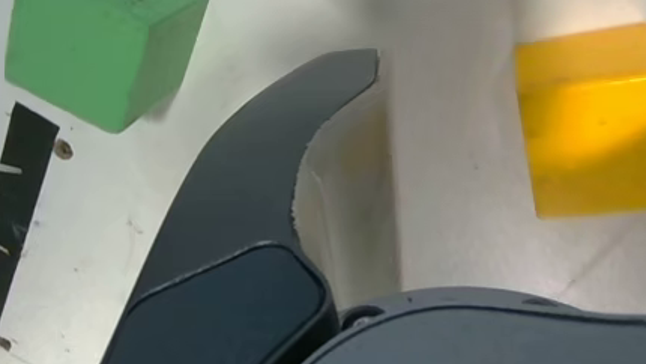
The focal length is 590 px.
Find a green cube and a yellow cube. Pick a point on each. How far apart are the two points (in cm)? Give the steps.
Green cube: at (102, 32), depth: about 16.5 cm
Yellow cube: at (600, 119), depth: about 14.9 cm
Gap across the image: about 13.7 cm
Depth gap = 16.5 - 14.9 = 1.6 cm
Straight-line distance = sqrt(gap across the image^2 + depth gap^2) = sqrt(13.7^2 + 1.6^2) = 13.8 cm
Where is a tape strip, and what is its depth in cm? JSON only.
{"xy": [6, 221], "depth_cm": 26.1}
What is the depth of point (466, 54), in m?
0.191
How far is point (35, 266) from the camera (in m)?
0.270
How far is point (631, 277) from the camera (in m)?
0.217
